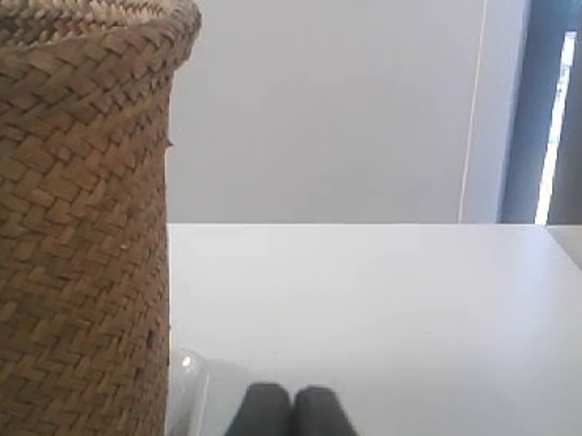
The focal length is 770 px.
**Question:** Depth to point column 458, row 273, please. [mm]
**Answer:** approx. 635 millimeters

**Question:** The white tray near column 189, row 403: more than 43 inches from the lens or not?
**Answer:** no

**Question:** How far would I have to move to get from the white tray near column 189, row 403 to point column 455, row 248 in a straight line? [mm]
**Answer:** approx. 310 millimeters

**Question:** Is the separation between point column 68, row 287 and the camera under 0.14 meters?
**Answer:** no

